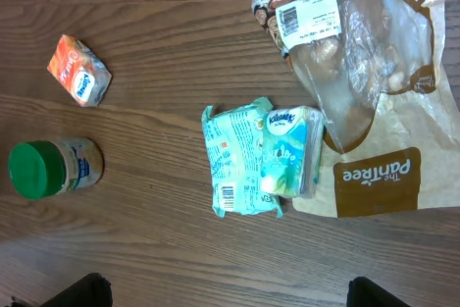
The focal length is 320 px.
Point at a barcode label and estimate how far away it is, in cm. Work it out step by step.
Pixel: (226, 187)
Opposite edges: (227, 183), (227, 210)
Apparent size = 210 − 183 = 27 px
Physical size ≈ 2.9 cm
Depth = focal length × physical size / apparent size = 320 × 2.9 / 27 = 34.4 cm
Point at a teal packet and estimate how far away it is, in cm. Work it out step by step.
Pixel: (232, 128)
Opposite edges: (236, 109), (246, 214)
Apparent size = √((246 − 236)² + (214 − 109)²) = 105 px
Physical size ≈ 10.8 cm
Depth = focal length × physical size / apparent size = 320 × 10.8 / 105 = 32.9 cm
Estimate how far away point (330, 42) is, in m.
0.255
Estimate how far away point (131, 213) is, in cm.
42.0
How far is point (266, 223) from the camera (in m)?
0.345
